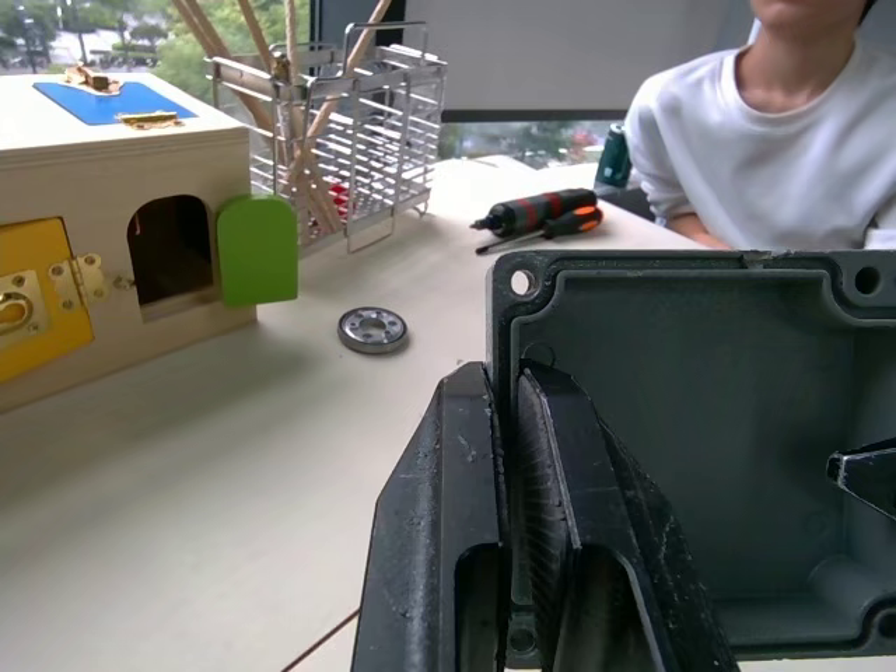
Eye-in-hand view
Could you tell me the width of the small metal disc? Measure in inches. ~1.9 inches
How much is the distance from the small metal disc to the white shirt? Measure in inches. ~26.0 inches
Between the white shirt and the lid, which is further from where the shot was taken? the white shirt
